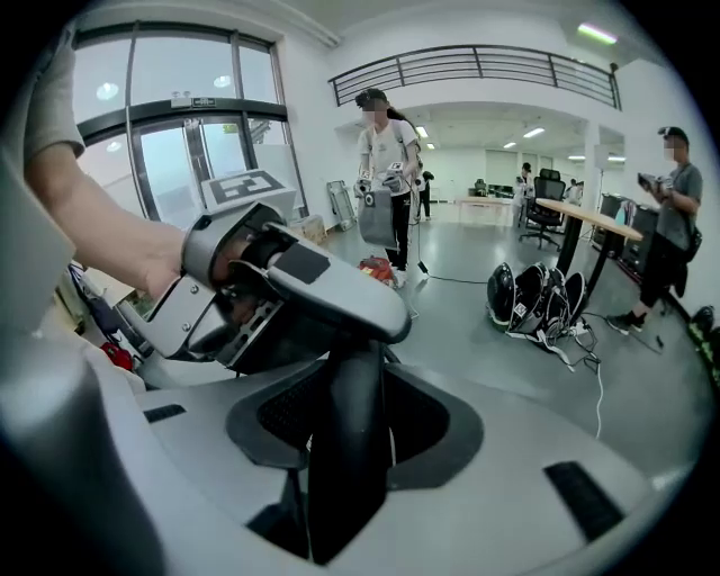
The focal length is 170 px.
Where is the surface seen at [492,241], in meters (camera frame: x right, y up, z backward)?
(2.175, 0.630, -2.219)

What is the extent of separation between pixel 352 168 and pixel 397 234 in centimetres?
387.8

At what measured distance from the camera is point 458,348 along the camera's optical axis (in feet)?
2.981

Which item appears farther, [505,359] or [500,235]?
[500,235]

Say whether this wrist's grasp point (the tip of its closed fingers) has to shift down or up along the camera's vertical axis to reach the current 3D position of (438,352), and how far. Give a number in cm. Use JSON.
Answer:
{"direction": "down", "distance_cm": 37.7}

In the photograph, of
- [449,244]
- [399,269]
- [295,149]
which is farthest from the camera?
[295,149]

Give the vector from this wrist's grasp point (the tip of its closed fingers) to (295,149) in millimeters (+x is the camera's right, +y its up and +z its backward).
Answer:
(-1183, 2717, -2710)

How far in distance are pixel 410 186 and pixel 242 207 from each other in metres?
1.394

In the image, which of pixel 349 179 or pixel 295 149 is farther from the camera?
pixel 349 179

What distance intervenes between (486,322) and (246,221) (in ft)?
4.622

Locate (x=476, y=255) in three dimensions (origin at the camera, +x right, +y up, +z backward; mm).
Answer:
(1556, 322, -1886)

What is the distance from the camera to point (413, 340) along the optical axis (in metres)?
1.030

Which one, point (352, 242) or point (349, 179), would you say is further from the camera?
point (349, 179)

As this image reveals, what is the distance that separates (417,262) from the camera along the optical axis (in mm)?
1941

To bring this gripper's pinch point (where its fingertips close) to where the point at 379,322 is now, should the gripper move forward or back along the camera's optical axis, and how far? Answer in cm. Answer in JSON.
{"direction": "back", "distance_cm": 2.4}

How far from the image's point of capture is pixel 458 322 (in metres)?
1.080

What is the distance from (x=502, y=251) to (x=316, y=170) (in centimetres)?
364.5

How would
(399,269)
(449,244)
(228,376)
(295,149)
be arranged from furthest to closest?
(295,149) → (449,244) → (399,269) → (228,376)

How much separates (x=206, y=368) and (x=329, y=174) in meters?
4.017

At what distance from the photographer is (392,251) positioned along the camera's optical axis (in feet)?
5.057

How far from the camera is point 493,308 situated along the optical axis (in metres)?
0.920

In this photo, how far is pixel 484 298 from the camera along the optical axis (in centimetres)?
121.9

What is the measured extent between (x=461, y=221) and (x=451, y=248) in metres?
1.896

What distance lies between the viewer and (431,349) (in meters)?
0.947

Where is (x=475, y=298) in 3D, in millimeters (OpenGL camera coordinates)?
(1013, -147, -1246)

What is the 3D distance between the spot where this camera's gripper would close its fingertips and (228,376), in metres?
1.345

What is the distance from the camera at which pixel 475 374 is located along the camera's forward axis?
74.3 cm
